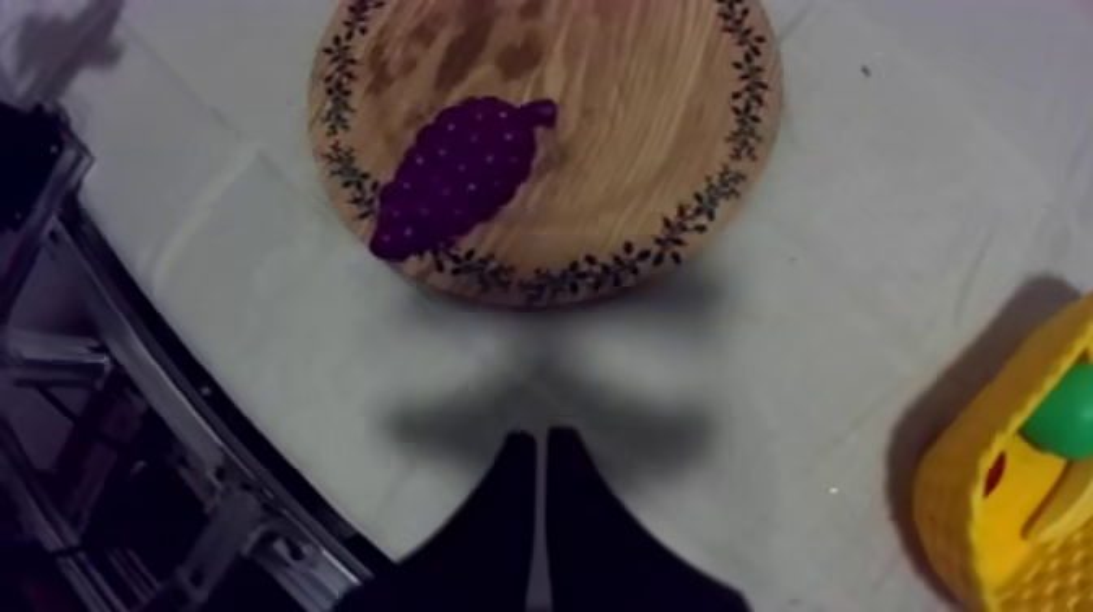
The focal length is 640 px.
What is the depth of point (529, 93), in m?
0.38
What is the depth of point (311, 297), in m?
0.38
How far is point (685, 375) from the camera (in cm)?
35.6
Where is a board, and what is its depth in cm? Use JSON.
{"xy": [651, 100], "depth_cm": 37.3}
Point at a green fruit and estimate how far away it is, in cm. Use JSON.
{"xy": [1067, 407], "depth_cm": 29.2}
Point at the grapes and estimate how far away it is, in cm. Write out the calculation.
Position in the image: (454, 168)
Edges: (406, 258), (506, 102)
Size in pixels = sqrt((506 - 406)**2 + (258 - 102)**2) = 185 px
Physical size ~ 10.4 cm
Distance = focal length * physical size / size in pixels = 640 * 10.4 / 185 = 36.0 cm
